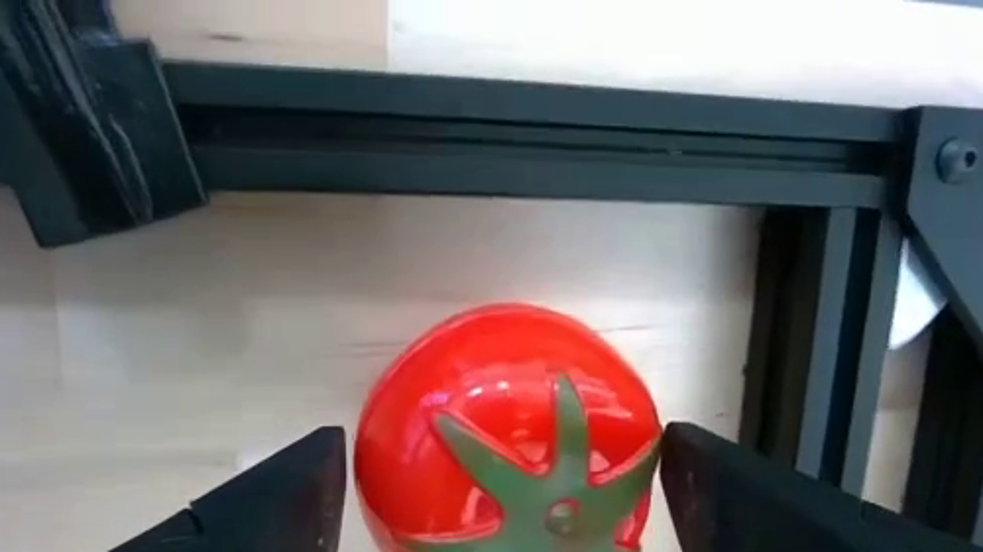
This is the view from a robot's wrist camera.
(1) How far are the gripper fingertips from the red tomato-like fruit @ (502, 472), in meters? Return JSON.
Solution: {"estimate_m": 0.01}
